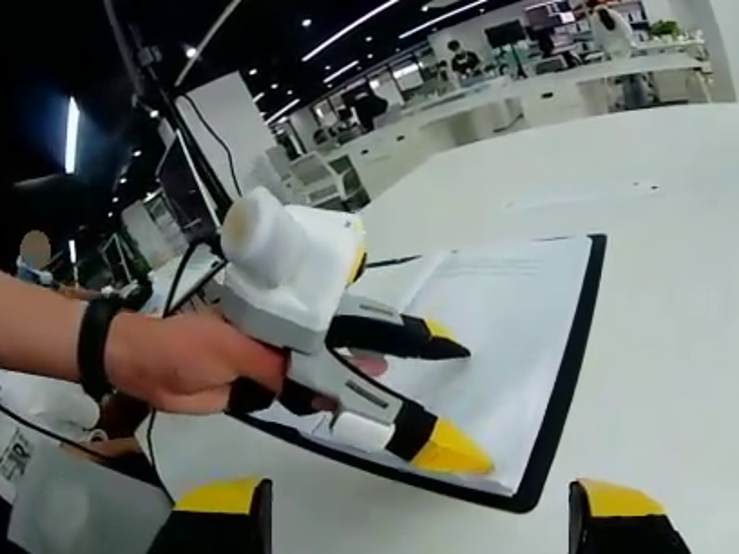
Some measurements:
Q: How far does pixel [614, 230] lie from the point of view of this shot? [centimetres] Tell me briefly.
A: The depth of pixel [614, 230] is 36.8cm.
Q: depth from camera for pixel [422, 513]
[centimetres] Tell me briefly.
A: The distance from the camera to pixel [422, 513] is 20.9cm.
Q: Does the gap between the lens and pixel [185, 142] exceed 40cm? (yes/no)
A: Yes
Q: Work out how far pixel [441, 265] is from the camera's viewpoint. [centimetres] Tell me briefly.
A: The range from the camera to pixel [441, 265] is 47.9cm.
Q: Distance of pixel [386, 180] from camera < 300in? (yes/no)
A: Yes
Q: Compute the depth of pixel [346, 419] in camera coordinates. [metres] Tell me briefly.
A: The range from the camera to pixel [346, 419] is 0.190m.
